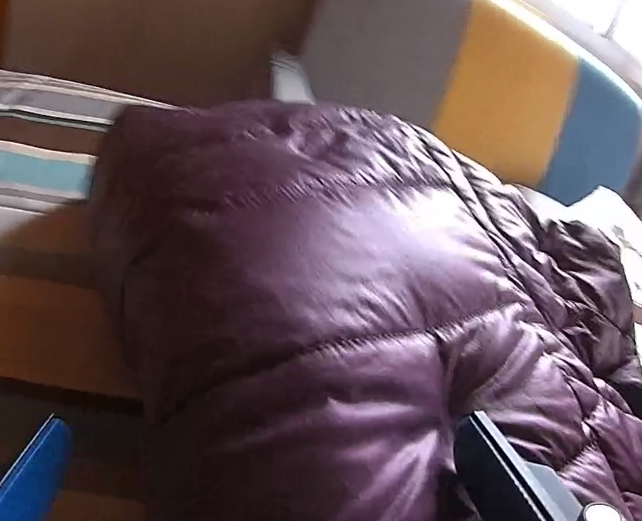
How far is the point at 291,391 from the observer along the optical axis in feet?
0.371

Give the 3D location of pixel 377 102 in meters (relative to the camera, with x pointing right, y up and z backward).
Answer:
(0.141, 0.376, -1.086)

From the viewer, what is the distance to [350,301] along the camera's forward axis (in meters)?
0.139

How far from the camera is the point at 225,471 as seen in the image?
10.2 centimetres

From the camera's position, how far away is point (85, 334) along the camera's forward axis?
0.682 ft

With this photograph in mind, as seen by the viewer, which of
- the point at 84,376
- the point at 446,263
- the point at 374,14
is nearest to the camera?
the point at 446,263

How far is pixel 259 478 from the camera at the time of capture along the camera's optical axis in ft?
0.325

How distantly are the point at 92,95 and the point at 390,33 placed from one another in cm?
81.0

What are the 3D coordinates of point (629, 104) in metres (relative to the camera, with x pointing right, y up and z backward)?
(0.991, 0.500, -1.218)

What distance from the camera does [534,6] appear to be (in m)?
1.297

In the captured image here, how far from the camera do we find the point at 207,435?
0.110 metres

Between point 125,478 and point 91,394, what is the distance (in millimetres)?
44

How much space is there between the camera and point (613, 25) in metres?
1.318

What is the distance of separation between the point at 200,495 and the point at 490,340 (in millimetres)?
103

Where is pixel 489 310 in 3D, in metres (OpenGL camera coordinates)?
(0.061, -0.017, -0.163)

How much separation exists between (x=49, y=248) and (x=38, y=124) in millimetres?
176

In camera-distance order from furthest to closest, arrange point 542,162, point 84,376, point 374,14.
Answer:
point 542,162, point 374,14, point 84,376

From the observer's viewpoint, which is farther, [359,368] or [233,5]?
[233,5]

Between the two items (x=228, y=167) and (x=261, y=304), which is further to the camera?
(x=228, y=167)

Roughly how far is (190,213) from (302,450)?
9.6 cm

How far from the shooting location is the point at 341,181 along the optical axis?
0.625 ft

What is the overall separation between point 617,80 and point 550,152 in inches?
16.09

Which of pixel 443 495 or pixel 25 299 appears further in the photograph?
pixel 25 299
